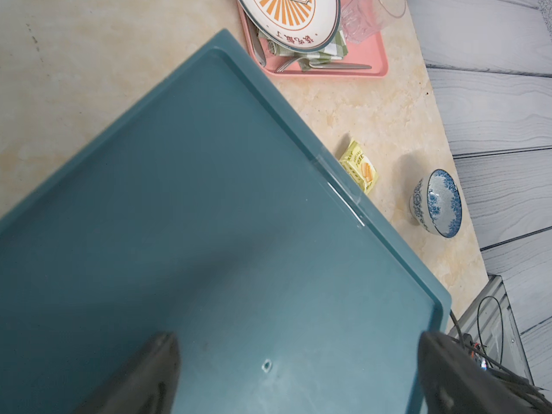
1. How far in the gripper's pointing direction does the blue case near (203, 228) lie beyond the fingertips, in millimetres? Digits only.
26
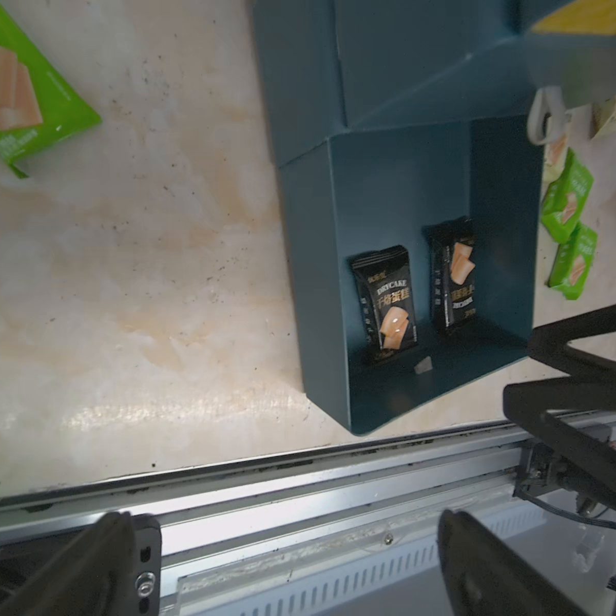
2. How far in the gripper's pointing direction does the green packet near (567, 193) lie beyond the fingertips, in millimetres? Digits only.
297
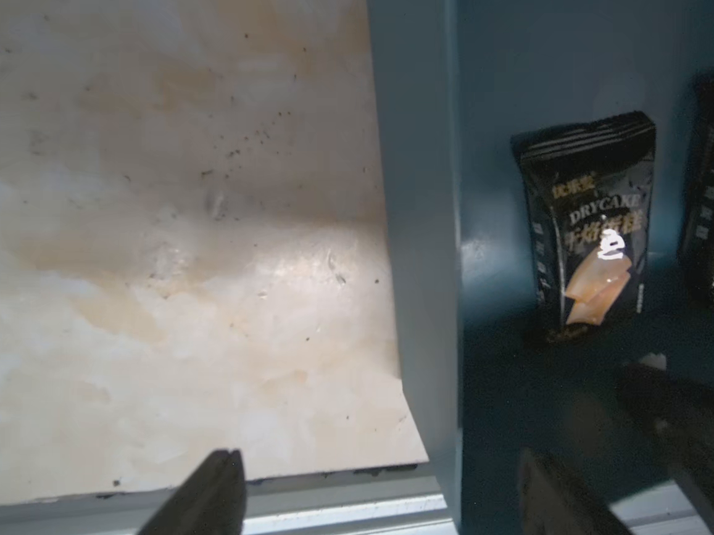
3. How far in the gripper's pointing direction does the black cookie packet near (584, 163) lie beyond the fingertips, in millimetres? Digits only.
75
